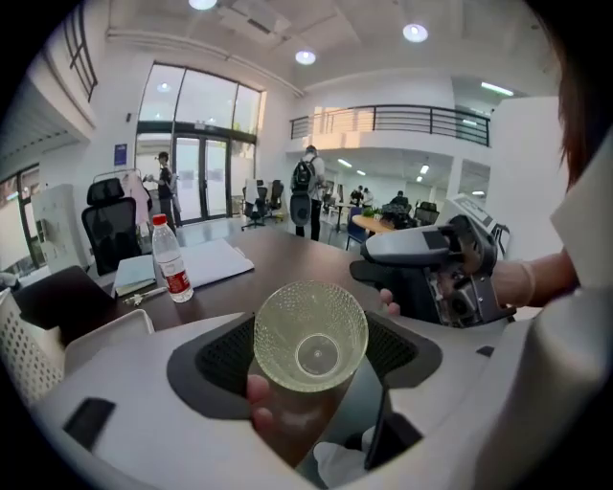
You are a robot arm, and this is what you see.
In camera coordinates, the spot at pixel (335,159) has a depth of 4.86 meters.
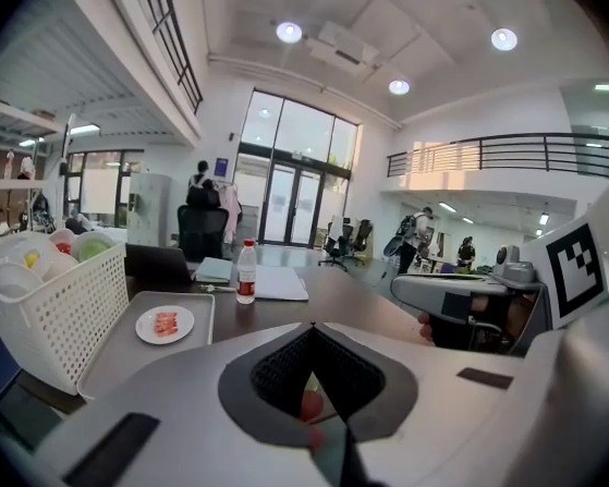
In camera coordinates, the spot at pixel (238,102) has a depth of 3.18 meters.
